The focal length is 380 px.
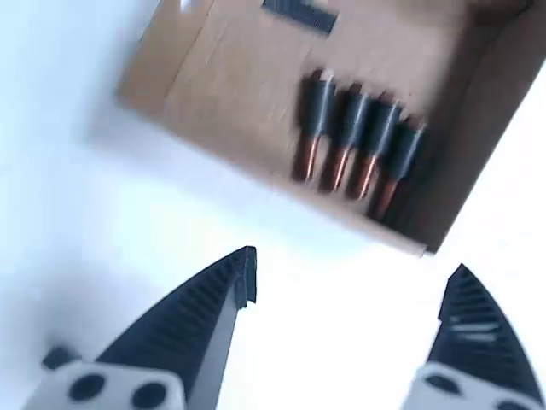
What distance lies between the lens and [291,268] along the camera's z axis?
0.864 feet

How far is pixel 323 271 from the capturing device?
265 millimetres

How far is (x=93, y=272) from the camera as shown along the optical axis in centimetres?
25.5

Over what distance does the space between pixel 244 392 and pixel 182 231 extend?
4.64 inches

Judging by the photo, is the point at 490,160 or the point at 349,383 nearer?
the point at 490,160

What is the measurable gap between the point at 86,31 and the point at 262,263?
19.1 cm

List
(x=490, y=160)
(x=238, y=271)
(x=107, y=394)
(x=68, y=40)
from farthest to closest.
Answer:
1. (x=68, y=40)
2. (x=490, y=160)
3. (x=238, y=271)
4. (x=107, y=394)

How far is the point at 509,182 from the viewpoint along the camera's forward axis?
27.2cm

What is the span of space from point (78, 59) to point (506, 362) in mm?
278

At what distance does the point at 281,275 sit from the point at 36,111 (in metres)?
0.19

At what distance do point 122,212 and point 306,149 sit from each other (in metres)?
0.13

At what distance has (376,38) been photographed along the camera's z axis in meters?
0.26

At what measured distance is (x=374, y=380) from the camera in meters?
0.27

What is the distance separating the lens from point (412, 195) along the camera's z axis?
0.26 meters

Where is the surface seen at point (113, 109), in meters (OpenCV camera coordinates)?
(-0.109, -0.062, 0.253)

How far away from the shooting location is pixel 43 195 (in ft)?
0.82

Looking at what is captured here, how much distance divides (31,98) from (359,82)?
0.708 feet

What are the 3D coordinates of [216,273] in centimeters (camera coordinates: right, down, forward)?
(-2.0, 2.1, 11.8)

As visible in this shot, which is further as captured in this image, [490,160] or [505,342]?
[490,160]

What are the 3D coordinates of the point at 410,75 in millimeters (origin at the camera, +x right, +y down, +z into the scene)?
(89, -88, 263)

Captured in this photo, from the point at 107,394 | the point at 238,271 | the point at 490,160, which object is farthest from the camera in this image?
the point at 490,160

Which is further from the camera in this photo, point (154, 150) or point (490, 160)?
point (154, 150)

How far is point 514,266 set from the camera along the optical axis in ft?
0.90
